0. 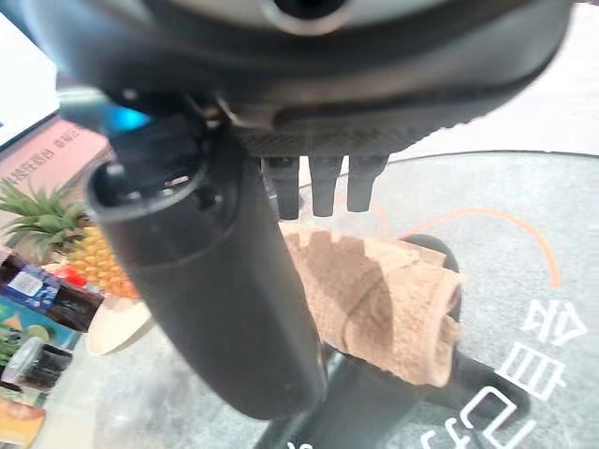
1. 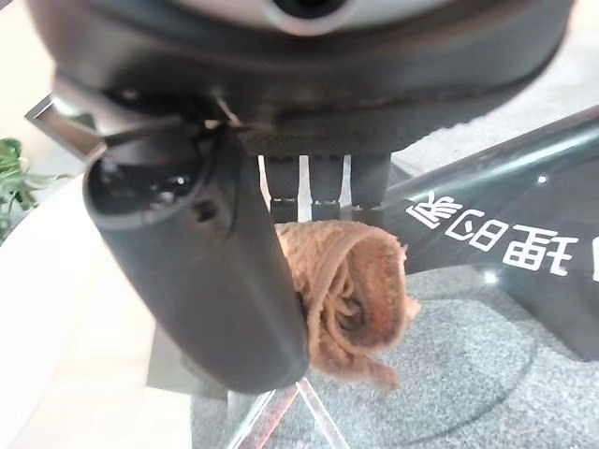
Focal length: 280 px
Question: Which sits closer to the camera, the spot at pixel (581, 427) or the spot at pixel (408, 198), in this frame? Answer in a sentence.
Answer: Out of the spot at pixel (581, 427) and the spot at pixel (408, 198), closest to the camera is the spot at pixel (408, 198).

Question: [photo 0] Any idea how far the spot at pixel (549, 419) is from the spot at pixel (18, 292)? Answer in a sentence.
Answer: distance from the spot at pixel (549, 419) to the spot at pixel (18, 292) is roughly 57.2 centimetres

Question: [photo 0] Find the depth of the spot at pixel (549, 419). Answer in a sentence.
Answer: The spot at pixel (549, 419) appears at a camera distance of 12.3 centimetres.

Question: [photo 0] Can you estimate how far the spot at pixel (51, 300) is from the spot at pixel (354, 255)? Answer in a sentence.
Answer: Going straight from the spot at pixel (354, 255) to the spot at pixel (51, 300) covers 46.6 centimetres.

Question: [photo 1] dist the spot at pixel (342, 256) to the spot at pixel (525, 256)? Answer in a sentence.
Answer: The estimated distance from the spot at pixel (525, 256) to the spot at pixel (342, 256) is 11.3 centimetres.

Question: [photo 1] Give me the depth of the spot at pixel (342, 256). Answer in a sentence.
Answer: The spot at pixel (342, 256) lies at roughly 8.4 centimetres from the camera.

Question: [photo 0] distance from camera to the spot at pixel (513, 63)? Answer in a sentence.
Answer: From where the picture was taken, the spot at pixel (513, 63) is about 4.7 centimetres away.

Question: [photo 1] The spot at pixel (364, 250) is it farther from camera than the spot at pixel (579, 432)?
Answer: no

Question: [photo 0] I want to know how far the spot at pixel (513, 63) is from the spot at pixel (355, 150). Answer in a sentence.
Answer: The spot at pixel (513, 63) and the spot at pixel (355, 150) are 3.5 centimetres apart.

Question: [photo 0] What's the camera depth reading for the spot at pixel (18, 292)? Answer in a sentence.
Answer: The distance from the camera to the spot at pixel (18, 292) comes out to 39.2 centimetres.

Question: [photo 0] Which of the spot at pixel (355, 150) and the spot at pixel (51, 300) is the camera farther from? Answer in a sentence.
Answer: Looking at the spot at pixel (355, 150) and the spot at pixel (51, 300), the one further back is the spot at pixel (51, 300).

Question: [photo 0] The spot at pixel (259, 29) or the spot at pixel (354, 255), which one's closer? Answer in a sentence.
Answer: Comparing how far the spot at pixel (354, 255) and the spot at pixel (259, 29) are from the camera, the nearer is the spot at pixel (259, 29).

